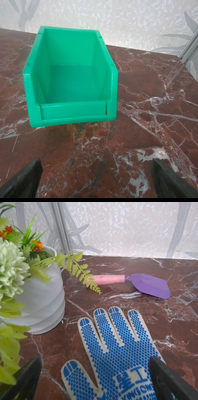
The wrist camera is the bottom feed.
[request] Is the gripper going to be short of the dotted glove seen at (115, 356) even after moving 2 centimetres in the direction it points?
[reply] yes
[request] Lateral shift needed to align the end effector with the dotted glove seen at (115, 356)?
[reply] 3.3 centimetres right, approximately.
